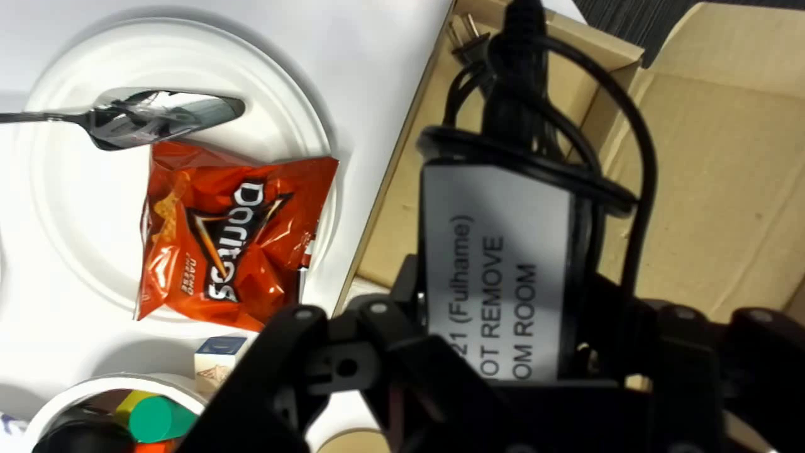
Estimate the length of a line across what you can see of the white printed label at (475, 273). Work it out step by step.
Actual size ≈ 3.9 cm
Edge pixels: (426, 273), (565, 273)
Apparent size = 565 − 426 = 139 px
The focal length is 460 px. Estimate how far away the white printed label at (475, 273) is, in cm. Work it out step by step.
Depth = focal length × actual size / apparent size = 460 × 3.9 / 139 = 12.9 cm
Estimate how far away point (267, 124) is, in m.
0.332
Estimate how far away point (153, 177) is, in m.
0.314
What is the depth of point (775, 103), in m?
0.279
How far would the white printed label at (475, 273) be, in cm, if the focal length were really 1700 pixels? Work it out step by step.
Depth = focal length × actual size / apparent size = 1700 × 3.9 / 139 = 47.7 cm
